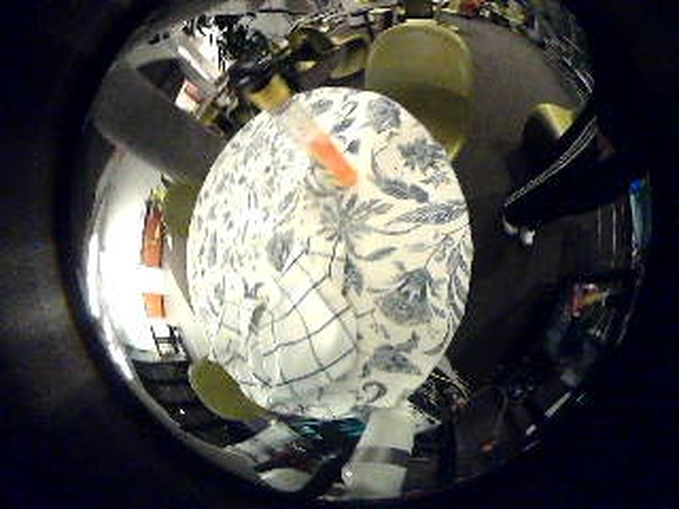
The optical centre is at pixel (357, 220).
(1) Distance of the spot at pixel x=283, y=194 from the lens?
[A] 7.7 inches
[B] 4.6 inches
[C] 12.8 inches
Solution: C
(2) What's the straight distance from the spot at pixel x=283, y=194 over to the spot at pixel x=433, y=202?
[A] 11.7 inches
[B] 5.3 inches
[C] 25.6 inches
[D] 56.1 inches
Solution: A
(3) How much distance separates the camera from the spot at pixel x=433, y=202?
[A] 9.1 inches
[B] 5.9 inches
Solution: A
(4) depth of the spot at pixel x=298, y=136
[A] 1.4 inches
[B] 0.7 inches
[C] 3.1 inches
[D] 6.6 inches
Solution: D
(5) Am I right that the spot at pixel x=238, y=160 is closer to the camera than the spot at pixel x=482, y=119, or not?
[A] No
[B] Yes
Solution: B
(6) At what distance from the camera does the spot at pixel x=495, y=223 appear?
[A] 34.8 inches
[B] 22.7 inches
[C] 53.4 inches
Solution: A
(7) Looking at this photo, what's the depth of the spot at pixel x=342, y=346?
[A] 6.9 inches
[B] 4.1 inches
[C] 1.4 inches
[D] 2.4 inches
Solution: A
